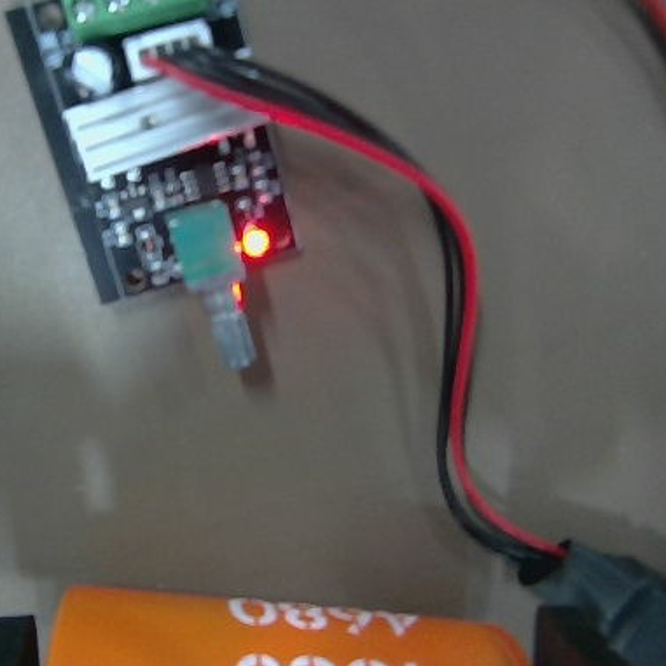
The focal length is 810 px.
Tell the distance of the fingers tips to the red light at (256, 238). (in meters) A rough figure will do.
0.08 m

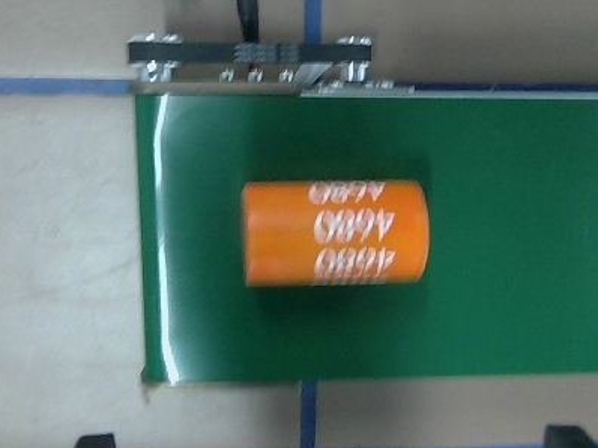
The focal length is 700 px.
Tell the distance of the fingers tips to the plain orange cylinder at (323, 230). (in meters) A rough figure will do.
0.15 m

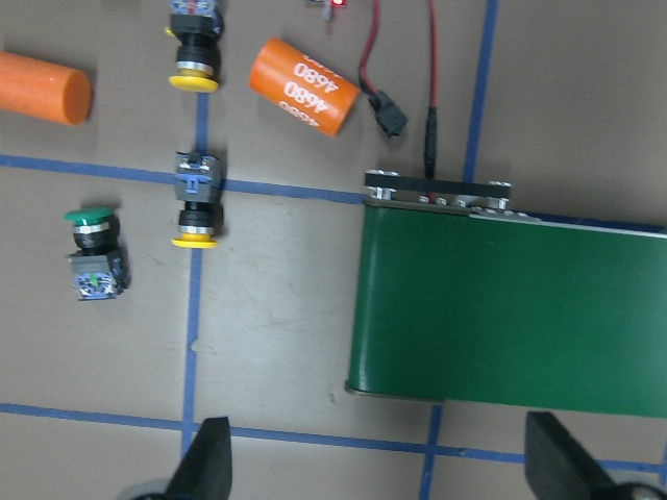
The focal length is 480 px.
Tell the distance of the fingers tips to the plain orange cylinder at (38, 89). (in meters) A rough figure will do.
0.37 m

